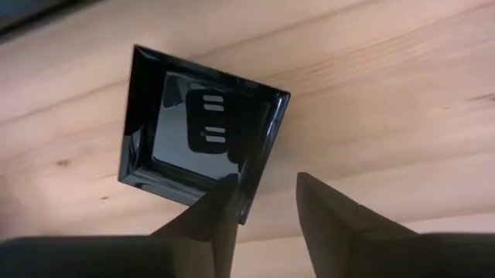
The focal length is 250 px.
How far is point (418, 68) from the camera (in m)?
0.098
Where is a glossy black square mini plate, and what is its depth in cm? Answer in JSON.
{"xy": [203, 116], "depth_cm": 11.1}
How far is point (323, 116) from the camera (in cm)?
11.0
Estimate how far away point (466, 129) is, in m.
0.102
